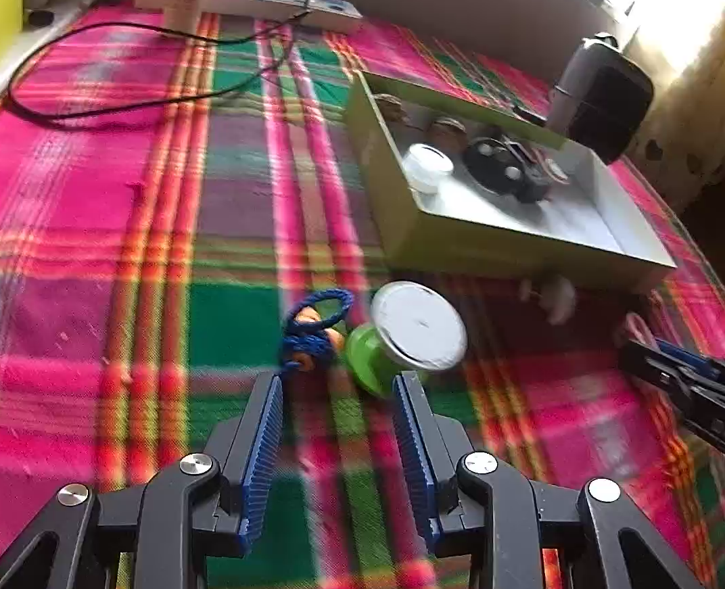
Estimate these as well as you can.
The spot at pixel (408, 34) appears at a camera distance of 50.3 cm.
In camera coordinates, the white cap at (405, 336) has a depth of 13.5 cm.
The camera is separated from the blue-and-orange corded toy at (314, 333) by 15.1 cm.
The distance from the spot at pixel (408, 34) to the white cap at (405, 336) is 53.1 cm.
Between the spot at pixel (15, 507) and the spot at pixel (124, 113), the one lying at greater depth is the spot at pixel (124, 113).
